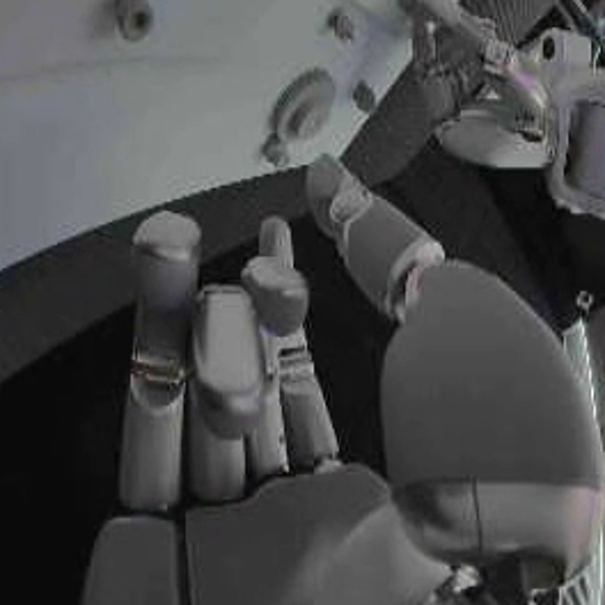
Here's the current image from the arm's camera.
Input: From where this photo was taken, how far away is the point at (289, 182)?
Options: 3.2 inches | 14.2 inches | 29.6 inches | 6.8 inches
Output: 14.2 inches
Input: Which has more distance from the camera: the point at (200, 122) or the point at (150, 104)?
Options: the point at (150, 104) | the point at (200, 122)
Output: the point at (200, 122)
Input: What's the distance to the point at (528, 3) from the camera position?
Options: 6.6 inches | 23.0 inches | 12.3 inches | 43.1 inches
Output: 12.3 inches
Input: Depth reading at the point at (321, 17)?
Options: 10.0 inches | 22.3 inches | 14.9 inches | 6.6 inches
Output: 6.6 inches
